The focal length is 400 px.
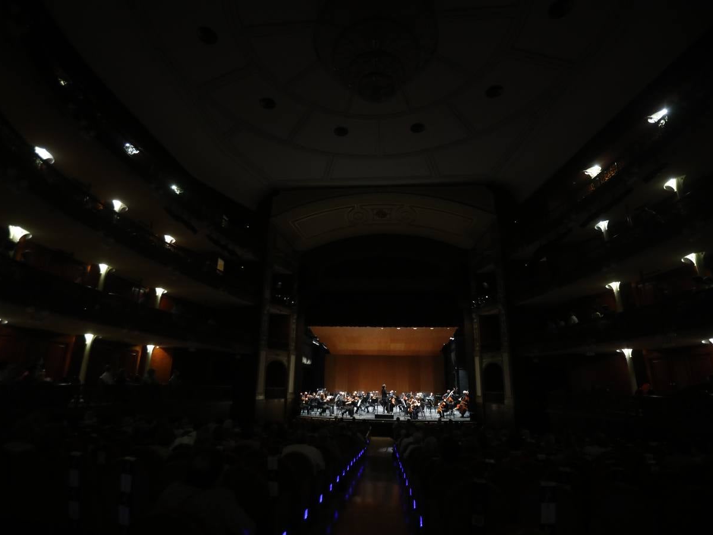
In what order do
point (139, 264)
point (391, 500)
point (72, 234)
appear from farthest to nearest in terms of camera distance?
point (139, 264) → point (72, 234) → point (391, 500)

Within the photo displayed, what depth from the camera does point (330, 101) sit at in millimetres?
13606

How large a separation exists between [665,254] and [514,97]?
22.2ft

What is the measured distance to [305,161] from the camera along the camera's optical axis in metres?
17.3

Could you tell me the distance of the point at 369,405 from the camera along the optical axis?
23.2 m

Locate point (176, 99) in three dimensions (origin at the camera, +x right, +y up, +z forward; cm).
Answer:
(-598, 556, 1315)

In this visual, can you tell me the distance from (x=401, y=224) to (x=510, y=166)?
6835 mm

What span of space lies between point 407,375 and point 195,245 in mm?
21119

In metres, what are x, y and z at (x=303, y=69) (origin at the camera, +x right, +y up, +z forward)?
(-1.64, 6.09, 12.25)

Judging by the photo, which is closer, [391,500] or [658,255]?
[391,500]

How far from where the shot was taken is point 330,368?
110 ft

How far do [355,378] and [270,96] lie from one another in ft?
82.9

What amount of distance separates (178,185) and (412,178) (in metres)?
10.1

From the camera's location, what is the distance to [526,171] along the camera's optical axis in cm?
1743

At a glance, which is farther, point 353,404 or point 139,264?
point 353,404

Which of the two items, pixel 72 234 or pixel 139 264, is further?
pixel 139 264

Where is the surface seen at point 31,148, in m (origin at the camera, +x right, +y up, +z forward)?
(-7.99, 2.91, 9.69)

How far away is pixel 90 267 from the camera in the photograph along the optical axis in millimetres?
14781

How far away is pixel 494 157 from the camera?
54.9 feet

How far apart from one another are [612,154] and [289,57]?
38.8ft

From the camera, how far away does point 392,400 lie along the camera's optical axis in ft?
68.6

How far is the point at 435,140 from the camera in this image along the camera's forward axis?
15.7 m

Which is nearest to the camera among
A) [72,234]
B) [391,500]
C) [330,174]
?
[391,500]
